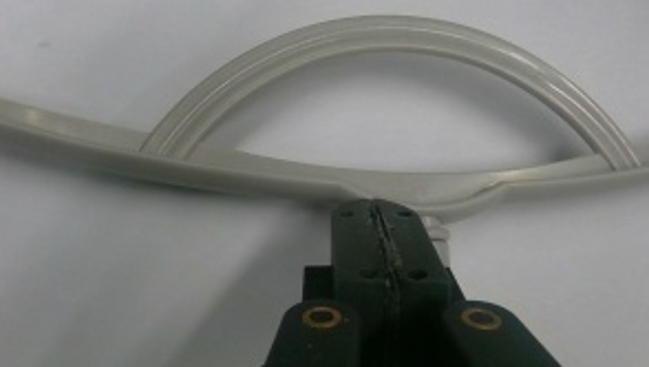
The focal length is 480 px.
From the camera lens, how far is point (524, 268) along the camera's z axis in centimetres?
12.5

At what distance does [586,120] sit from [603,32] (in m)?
0.038

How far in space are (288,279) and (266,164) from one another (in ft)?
0.094

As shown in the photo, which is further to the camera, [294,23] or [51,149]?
[294,23]

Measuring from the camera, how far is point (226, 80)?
0.125m

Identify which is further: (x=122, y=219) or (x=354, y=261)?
(x=122, y=219)

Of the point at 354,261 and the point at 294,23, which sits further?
the point at 294,23

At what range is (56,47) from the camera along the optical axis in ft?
0.409

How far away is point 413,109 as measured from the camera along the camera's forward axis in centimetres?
13.5

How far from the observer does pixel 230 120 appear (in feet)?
0.403

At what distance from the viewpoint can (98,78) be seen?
4.87 inches

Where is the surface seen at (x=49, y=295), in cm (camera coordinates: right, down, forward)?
(-6.1, 2.5, 10.5)

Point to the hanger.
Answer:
(380, 38)

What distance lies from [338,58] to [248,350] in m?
0.080

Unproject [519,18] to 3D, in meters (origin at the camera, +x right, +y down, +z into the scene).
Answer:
(0.062, -0.052, 0.153)

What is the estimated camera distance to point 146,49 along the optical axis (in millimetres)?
128

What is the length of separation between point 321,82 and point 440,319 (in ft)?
0.264

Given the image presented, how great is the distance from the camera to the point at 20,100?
0.389ft
